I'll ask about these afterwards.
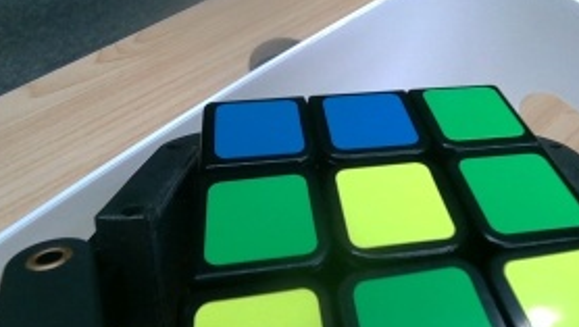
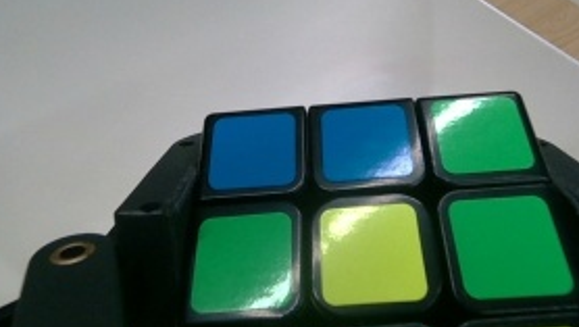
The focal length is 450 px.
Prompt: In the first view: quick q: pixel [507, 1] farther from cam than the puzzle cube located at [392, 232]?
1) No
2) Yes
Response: 2) Yes

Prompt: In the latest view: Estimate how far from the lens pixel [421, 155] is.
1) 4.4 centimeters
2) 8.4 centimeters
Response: 2) 8.4 centimeters

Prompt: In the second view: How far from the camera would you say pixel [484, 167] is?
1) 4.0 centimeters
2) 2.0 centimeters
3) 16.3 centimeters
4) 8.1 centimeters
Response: 4) 8.1 centimeters

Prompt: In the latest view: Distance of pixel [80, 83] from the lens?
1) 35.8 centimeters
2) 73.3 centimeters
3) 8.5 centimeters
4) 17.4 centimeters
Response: 4) 17.4 centimeters

